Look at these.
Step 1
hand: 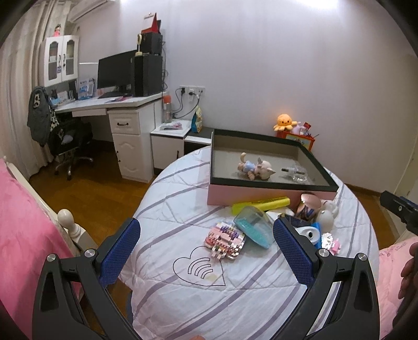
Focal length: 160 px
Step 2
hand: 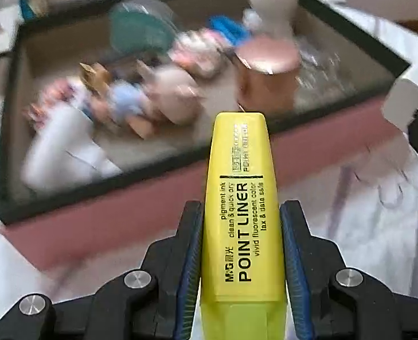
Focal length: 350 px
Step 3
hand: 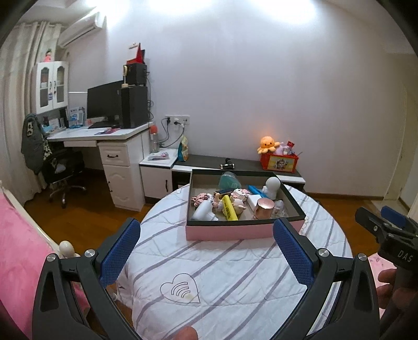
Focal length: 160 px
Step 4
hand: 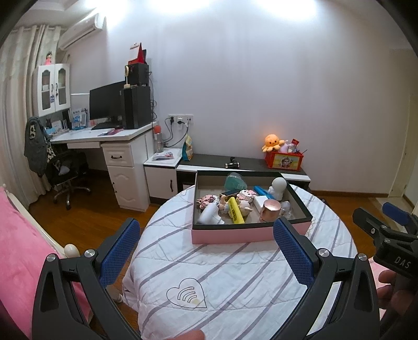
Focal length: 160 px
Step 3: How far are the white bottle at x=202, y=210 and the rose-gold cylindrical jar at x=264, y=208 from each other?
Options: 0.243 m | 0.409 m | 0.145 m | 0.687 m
0.145 m
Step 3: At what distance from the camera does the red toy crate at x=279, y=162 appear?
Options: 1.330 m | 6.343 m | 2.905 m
1.330 m
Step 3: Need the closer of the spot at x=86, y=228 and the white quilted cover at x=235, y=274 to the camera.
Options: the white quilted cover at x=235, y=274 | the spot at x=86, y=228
the white quilted cover at x=235, y=274
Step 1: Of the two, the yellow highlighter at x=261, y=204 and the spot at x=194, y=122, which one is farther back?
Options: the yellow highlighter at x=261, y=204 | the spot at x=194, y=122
the spot at x=194, y=122
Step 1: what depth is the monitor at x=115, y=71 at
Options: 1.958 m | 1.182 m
1.182 m
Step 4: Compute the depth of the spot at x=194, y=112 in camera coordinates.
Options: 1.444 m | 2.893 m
1.444 m
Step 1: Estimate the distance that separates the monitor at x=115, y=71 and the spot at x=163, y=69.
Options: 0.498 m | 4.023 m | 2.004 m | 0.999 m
0.498 m
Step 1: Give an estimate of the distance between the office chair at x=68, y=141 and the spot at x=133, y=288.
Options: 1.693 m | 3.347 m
1.693 m
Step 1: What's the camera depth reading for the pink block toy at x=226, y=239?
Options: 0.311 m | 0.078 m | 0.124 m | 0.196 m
0.196 m
